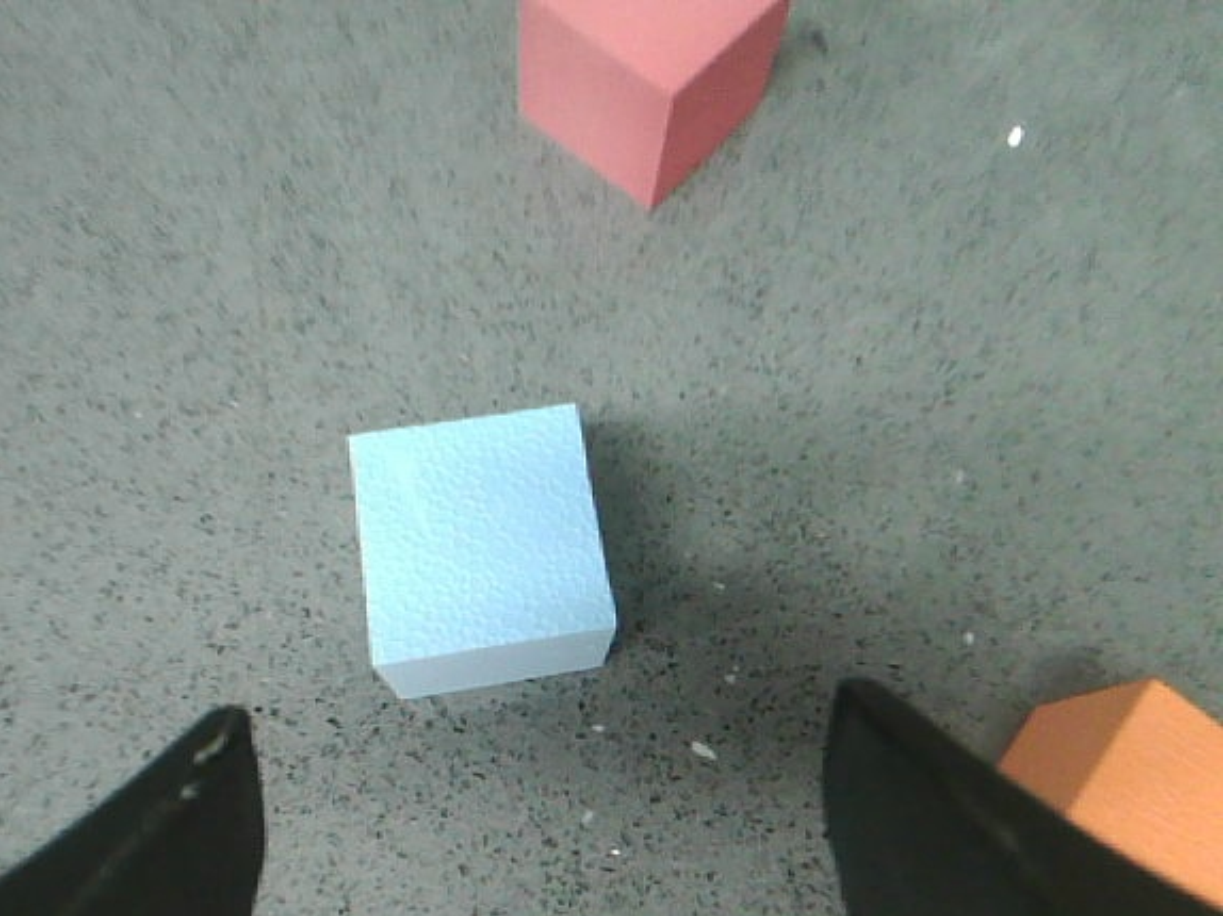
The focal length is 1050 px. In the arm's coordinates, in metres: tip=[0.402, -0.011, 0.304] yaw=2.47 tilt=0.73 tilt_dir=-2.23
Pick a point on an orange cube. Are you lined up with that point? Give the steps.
Orange cube: pixel (1117, 787)
Going straight down, the gripper lands at: (567, 851)
Offset right in the image ≈ 0.125 m
Offset up in the image ≈ 0.010 m
Image right, in the arm's axes = (cos(yaw), sin(yaw)) = (cos(2.47), sin(2.47)) = (-0.783, 0.622)
Image up, in the arm's axes = (-sin(yaw), cos(yaw)) = (-0.622, -0.783)
Move = offset right × image right + offset up × image up = 0.125 × (-0.783, 0.622) + 0.010 × (-0.622, -0.783) = (-0.104, 0.070) m
New position = tip + move = (0.402, -0.011) + (-0.104, 0.070) = (0.298, 0.059) m
Length of the move = √((-0.104)² + 0.070²) = 0.125 m
Lined up (within 0.02 m)? 0.125 ≥ 0.02, so no
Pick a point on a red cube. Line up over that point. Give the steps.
Red cube: pixel (646, 82)
Going straight down, the gripper lands at: (567, 851)
Offset right in the image ≈ 0.028 m
Offset up in the image ≈ 0.212 m
Image right, in the arm's axes = (cos(yaw), sin(yaw)) = (cos(2.47), sin(2.47)) = (-0.783, 0.622)
Image up, in the arm's axes = (-sin(yaw), cos(yaw)) = (-0.622, -0.783)
Move = offset right × image right + offset up × image up = 0.028 × (-0.783, 0.622) + 0.212 × (-0.622, -0.783) = (-0.154, -0.149) m
New position = tip + move = (0.402, -0.011) + (-0.154, -0.149) = (0.248, -0.160) m
Length of the move = √((-0.154)² + (-0.149)²) = 0.214 m
Lined up before moving (within 0.02 m)? 0.214 ≥ 0.02, so no
